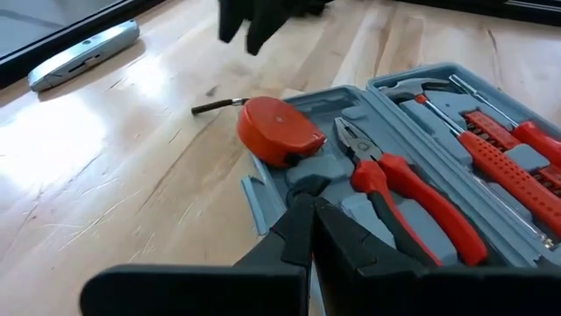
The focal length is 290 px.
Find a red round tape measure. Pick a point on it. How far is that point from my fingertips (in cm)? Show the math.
Where the fingertips would meet: at (309, 209), depth ≈ 11.0 cm
Red round tape measure: at (279, 135), depth ≈ 21.3 cm
Forward = object depth - fingertip depth = 21.3 - 11.0 = 10.3 cm
Right of the fingertips ≈ -1.3 cm
Down from the fingertips ≈ -3.7 cm
Total distance = √(forward² + right² + down²) = √(10.3² + (-1.3)² + (-3.7)²) = 11.0 cm
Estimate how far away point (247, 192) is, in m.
0.23
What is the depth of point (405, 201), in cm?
19.8
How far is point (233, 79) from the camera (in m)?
0.34
